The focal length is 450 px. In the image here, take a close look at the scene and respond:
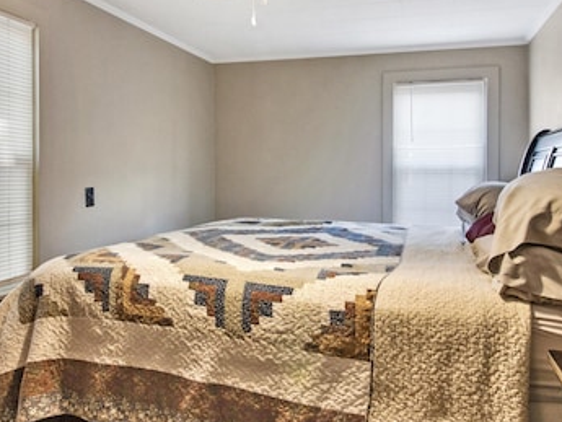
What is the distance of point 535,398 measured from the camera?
1.37m

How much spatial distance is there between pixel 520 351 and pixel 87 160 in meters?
2.70

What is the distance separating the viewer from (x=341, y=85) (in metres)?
4.33

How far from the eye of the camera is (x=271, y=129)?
4590 millimetres

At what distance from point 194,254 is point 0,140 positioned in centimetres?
131

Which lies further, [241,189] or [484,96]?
[241,189]

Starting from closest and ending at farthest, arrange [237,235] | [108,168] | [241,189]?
[237,235], [108,168], [241,189]

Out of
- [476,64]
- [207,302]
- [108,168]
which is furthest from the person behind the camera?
[476,64]

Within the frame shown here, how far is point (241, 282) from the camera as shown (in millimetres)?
1629

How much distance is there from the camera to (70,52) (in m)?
2.83

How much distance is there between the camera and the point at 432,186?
419 cm

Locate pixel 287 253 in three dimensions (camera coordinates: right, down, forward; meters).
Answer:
(0.03, 0.19, 2.13)

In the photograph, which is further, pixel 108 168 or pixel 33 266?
pixel 108 168

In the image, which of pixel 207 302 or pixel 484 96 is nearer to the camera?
pixel 207 302

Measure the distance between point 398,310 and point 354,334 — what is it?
0.16 meters

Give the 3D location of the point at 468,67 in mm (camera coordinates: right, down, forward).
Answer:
(1691, -1305, 3984)

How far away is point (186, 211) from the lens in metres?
4.28

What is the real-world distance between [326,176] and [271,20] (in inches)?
65.5

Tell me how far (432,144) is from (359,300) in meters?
3.07

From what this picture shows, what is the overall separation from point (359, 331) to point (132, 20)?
2.98 m

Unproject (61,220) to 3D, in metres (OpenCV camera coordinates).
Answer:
(-1.36, 0.05, 2.83)

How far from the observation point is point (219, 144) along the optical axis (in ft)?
15.6

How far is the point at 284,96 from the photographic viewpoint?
4.51 m
